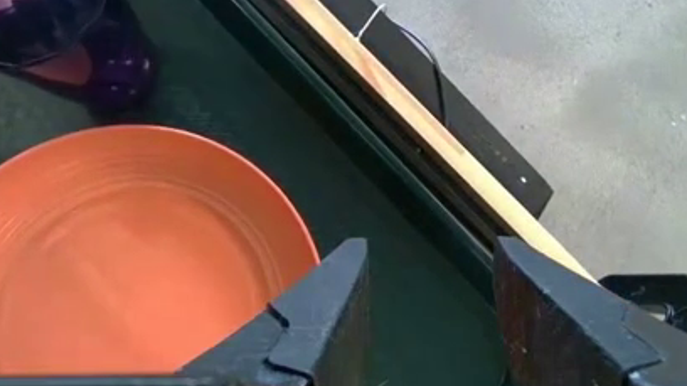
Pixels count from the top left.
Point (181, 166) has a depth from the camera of 375 mm.
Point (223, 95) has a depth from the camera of 407 mm.
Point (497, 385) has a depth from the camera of 388 mm.
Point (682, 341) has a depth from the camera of 64 mm.
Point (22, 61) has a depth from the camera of 293 mm.
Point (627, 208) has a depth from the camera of 1282 mm.
